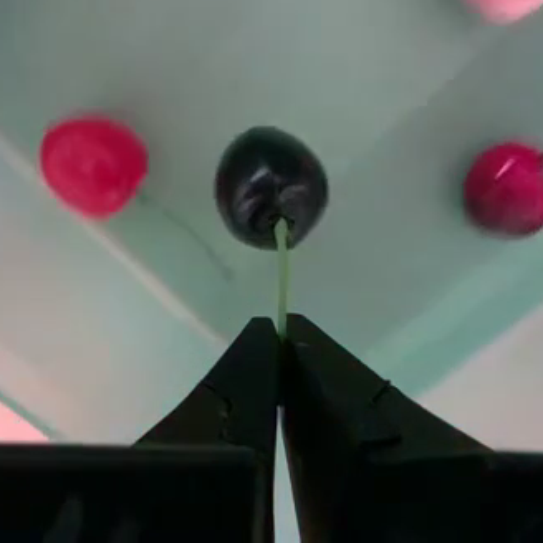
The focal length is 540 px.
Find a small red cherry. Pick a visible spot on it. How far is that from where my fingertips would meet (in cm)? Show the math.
Where the fingertips would meet: at (269, 344), depth ≈ 11.0 cm
Small red cherry: at (91, 151), depth ≈ 12.4 cm
Forward = object depth - fingertip depth = 12.4 - 11.0 = 1.4 cm
Right of the fingertips ≈ -4.0 cm
Down from the fingertips ≈ -4.2 cm
Total distance = sqrt(forward^2 + right^2 + down^2) = sqrt(1.4^2 + (-4.0)^2 + (-4.2)^2) = 6.0 cm
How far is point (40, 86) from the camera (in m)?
0.13
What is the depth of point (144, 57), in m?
0.13
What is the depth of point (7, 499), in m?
0.04
